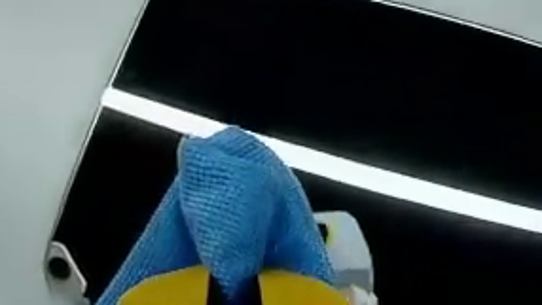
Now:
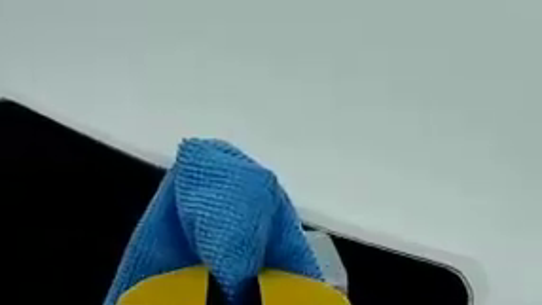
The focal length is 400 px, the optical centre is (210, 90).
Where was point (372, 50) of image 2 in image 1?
out of view
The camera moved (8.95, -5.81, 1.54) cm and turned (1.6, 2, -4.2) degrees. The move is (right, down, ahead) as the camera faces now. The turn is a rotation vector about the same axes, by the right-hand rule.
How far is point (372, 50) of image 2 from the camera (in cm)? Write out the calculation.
Match in image 1: out of view, so can't triangulate
Estimated depth ≈ 15.9 cm
